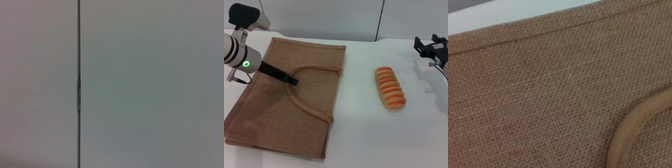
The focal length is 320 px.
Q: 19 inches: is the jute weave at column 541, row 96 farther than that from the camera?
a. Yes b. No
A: b.
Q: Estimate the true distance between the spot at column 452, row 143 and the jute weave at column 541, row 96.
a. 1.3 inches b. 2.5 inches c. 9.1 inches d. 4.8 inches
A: b.
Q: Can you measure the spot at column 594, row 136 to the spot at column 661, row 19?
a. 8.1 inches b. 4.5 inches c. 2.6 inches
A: b.
